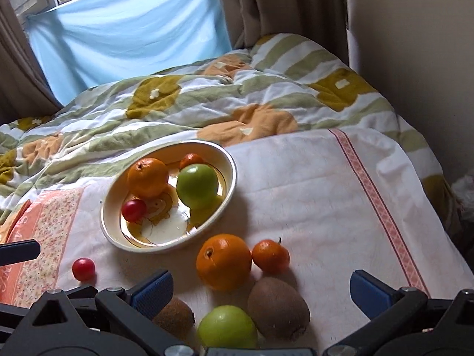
**how wide is the mandarin at column 271, row 256, more than 0.07m? Return a boolean.**
false

**Would you say the cream bowl at column 231, row 185 or the green apple at column 227, row 327 is farther from the camera?**
the cream bowl

**What's the depth to the striped flowered quilt at column 181, row 96?**
0.896m

**What depth would a depth sensor at the camera report for the red tomato at column 83, row 270?**
0.303m

